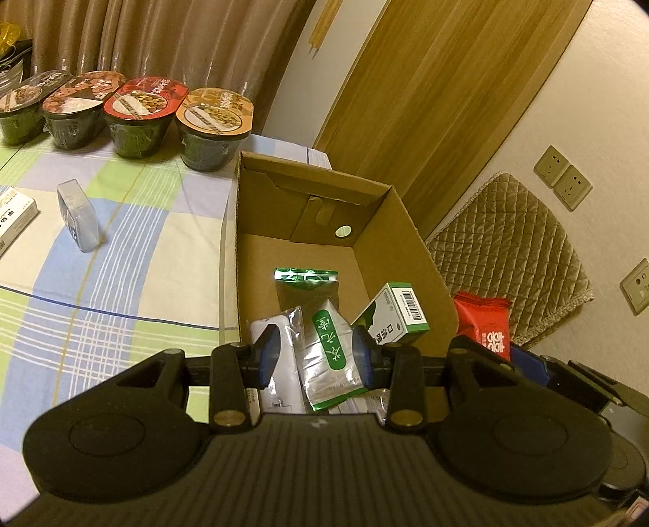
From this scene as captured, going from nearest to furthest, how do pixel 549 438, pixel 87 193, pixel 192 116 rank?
pixel 549 438 < pixel 87 193 < pixel 192 116

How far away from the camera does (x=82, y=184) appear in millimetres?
342

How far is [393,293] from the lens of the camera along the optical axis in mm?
282

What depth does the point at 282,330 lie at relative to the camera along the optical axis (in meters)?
0.266

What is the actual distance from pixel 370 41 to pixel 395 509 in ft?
2.159

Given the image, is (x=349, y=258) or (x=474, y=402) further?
(x=349, y=258)

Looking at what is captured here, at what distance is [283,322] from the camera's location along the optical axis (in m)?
0.270

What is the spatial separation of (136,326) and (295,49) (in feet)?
4.057

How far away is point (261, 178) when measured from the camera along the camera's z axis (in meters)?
0.347

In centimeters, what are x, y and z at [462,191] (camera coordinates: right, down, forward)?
(43.6, -21.3, 84.5)

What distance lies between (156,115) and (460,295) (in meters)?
0.456

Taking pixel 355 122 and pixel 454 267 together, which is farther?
pixel 454 267

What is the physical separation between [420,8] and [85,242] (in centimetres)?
69.7

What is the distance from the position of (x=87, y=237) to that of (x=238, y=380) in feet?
1.081

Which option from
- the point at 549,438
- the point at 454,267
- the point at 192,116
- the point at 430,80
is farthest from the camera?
the point at 454,267

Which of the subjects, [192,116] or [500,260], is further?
[500,260]

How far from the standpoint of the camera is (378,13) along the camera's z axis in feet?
1.481

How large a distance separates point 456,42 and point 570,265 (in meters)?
0.538

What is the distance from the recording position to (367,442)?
0.054 m

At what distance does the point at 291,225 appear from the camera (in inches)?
16.46

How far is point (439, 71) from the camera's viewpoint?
0.543 meters

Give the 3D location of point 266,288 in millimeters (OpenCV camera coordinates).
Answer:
(-67, 34, 372)

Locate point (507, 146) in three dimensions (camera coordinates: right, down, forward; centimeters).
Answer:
(53.6, -32.6, 70.6)
